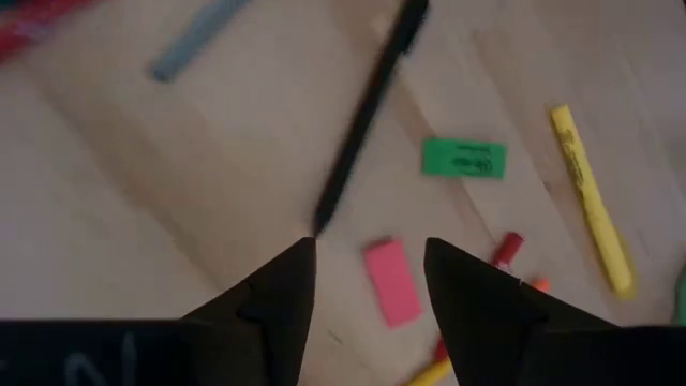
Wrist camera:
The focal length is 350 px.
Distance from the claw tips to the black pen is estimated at 88 mm.
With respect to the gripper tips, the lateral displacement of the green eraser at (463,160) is 54 mm right.
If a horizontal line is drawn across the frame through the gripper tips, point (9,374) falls below it.
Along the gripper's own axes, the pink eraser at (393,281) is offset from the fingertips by 16 mm right, 51 mm down and 62 mm forward.
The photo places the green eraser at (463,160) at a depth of 189 mm.
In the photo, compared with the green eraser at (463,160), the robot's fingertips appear lower.
